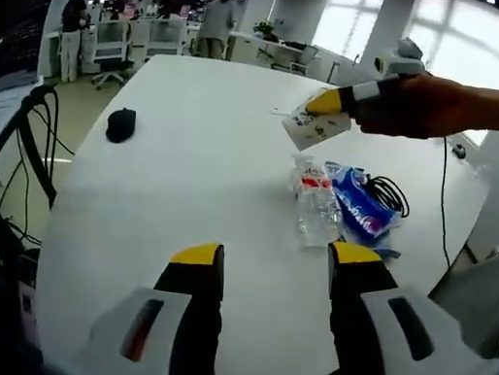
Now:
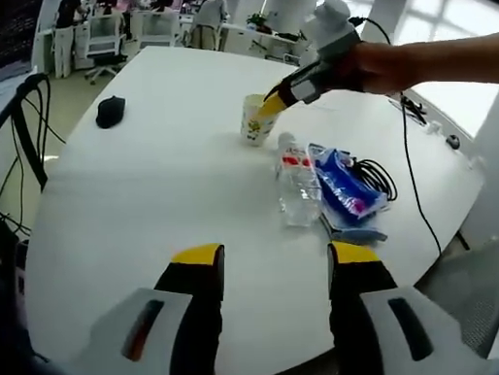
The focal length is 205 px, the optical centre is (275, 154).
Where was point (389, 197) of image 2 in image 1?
[402, 214]
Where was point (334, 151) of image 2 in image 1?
[350, 169]
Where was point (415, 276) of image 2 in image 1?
[426, 290]
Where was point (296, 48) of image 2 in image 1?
[303, 56]
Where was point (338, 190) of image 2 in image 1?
[355, 210]
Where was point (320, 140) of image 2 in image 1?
[335, 157]
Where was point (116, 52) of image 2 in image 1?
[122, 58]
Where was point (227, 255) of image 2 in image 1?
[250, 278]
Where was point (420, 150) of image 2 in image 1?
[429, 161]
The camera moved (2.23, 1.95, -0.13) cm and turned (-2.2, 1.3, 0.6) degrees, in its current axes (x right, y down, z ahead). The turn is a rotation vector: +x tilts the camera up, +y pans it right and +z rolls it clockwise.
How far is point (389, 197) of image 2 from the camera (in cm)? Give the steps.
Same point in image 1: (402, 214)
Lens distortion: too large to triangulate
Depth ≈ 36.9 cm
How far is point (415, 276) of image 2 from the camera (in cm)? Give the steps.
Same point in image 1: (426, 290)
Lens distortion: too large to triangulate
Depth ≈ 23.6 cm
